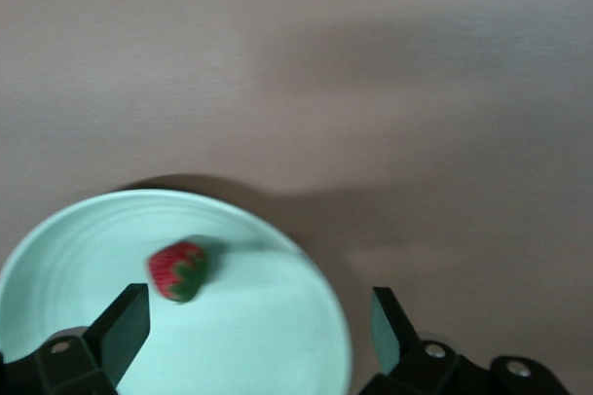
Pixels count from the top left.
Please say distance from gripper finger tip until the pale mint-green plate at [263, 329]. In centimetres, please.
7.0 cm
Give the lateral move that would center the gripper on the red strawberry. In centimetres, please.
Left 4.3 cm
The red strawberry: still ahead of the fingertips after they advance 1 cm in the direction they face?
Yep
